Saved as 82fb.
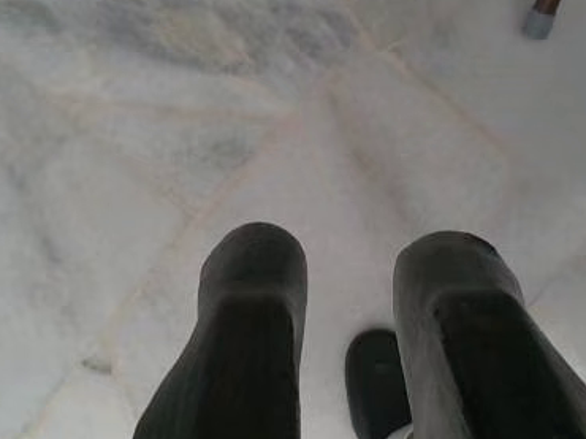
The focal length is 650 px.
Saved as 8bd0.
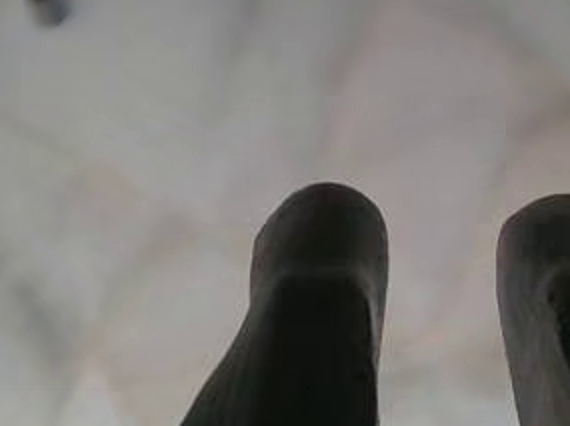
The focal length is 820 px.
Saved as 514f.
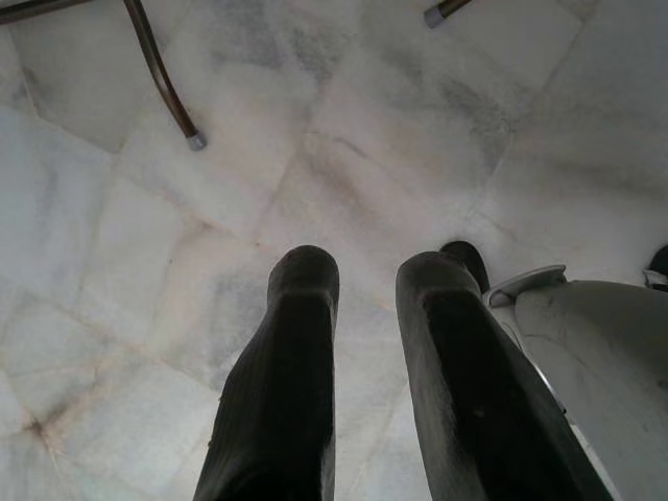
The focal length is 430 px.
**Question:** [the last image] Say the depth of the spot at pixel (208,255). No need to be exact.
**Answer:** The spot at pixel (208,255) has a depth from the camera of 27 inches.

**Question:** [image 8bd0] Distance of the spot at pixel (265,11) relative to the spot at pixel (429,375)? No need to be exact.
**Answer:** distance from the spot at pixel (429,375) to the spot at pixel (265,11) is roughly 13 inches

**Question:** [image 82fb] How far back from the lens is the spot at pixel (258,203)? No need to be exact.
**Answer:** The camera is separated from the spot at pixel (258,203) by 25 inches.

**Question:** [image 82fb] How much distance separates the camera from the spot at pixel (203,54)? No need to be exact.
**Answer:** The estimated depth of the spot at pixel (203,54) from the camera is 25 inches.

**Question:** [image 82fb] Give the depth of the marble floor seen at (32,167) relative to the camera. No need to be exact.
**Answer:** The marble floor seen at (32,167) sits 25 inches from the camera.

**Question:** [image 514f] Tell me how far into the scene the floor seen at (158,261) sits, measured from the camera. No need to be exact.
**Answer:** The floor seen at (158,261) has a depth from the camera of 27 inches.

